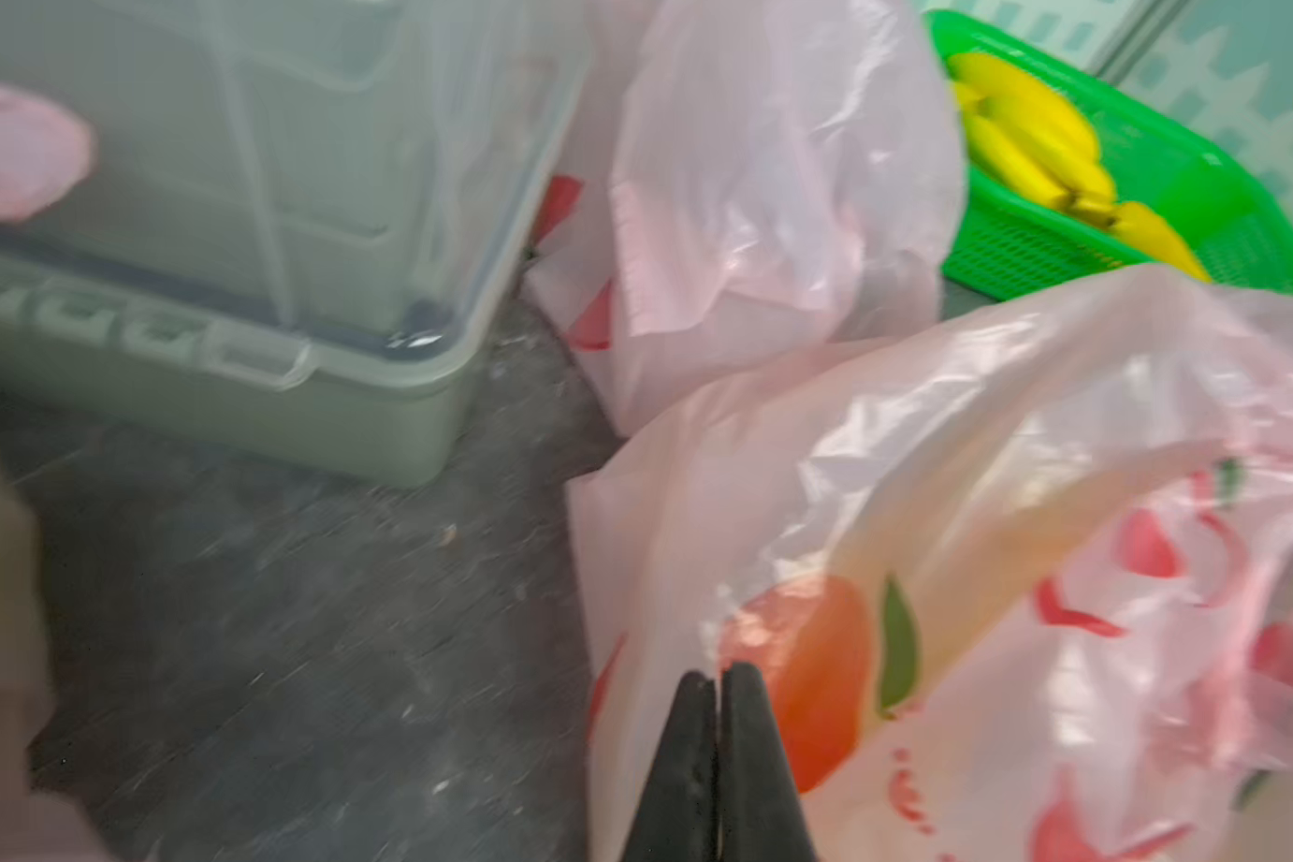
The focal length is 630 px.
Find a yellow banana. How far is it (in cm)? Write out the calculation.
Pixel: (980, 69)
Opposite edges: (958, 55), (1098, 141)
Apparent size = √((1098 - 958)² + (141 - 55)²) = 164 px
Real size ≈ 13.9 cm
Distance = focal length · real size / apparent size = 630 · 13.9 / 164 = 53.4 cm
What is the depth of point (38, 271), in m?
0.158
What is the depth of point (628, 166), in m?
0.265
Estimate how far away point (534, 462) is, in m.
0.307
